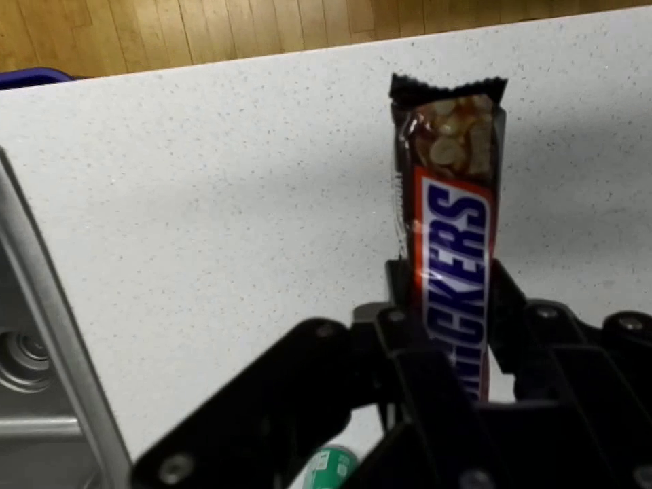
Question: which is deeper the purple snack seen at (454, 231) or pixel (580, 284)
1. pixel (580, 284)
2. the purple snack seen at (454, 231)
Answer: 1. pixel (580, 284)

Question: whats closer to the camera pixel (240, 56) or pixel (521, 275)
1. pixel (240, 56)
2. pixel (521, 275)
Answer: 2. pixel (521, 275)

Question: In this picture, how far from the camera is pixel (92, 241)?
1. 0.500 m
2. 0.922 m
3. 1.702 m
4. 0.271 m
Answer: 1. 0.500 m

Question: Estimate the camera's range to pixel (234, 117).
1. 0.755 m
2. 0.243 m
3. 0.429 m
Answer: 3. 0.429 m

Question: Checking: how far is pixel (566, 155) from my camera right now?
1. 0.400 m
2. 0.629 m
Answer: 1. 0.400 m

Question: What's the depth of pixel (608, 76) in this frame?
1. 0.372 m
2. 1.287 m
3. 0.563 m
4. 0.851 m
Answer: 1. 0.372 m

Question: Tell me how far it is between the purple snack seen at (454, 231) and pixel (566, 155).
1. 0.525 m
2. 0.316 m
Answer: 2. 0.316 m

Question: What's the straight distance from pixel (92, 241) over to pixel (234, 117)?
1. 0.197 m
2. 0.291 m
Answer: 1. 0.197 m

